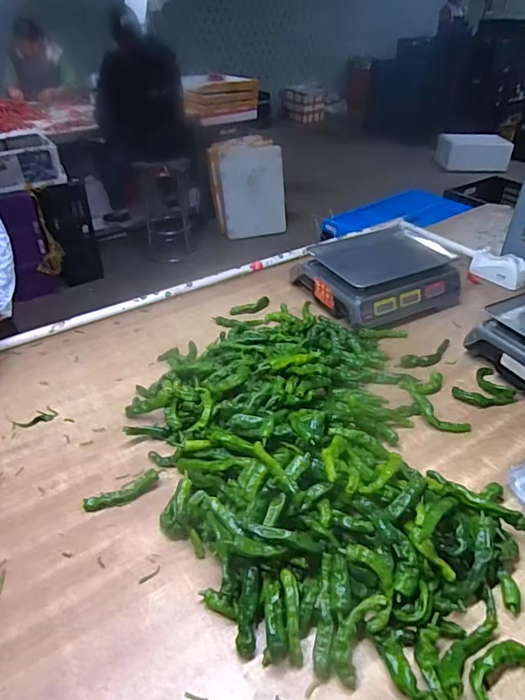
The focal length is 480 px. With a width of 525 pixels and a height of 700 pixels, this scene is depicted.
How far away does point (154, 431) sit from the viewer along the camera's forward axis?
0.871 m

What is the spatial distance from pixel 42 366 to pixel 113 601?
60.6 cm

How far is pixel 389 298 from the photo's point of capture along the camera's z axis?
1.149 meters

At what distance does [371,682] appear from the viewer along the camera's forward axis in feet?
1.873

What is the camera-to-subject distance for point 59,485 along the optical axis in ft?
2.679

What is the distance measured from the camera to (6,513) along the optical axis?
2.536 ft

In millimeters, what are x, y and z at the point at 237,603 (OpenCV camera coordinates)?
(-32, 334, 628)

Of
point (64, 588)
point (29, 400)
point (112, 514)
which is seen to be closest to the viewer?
point (64, 588)

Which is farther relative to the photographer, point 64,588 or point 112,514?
point 112,514

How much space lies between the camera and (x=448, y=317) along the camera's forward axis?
123.6 centimetres

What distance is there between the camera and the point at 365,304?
112.0 cm

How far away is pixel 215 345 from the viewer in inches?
41.49

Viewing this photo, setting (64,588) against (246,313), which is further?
(246,313)

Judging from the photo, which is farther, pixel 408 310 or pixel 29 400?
pixel 408 310

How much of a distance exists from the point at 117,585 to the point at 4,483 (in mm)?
297

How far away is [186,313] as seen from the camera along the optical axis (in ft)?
4.108

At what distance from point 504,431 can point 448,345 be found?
27.2 centimetres

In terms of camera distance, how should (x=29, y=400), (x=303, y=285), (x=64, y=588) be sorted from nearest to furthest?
(x=64, y=588) < (x=29, y=400) < (x=303, y=285)

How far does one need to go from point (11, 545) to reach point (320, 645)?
0.480 m

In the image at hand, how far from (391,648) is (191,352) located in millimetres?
716

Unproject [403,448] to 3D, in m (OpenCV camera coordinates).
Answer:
(0.257, 0.180, 0.866)

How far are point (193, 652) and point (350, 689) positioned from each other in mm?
198

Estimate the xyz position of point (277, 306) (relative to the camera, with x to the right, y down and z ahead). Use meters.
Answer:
(0.040, -0.117, 1.273)
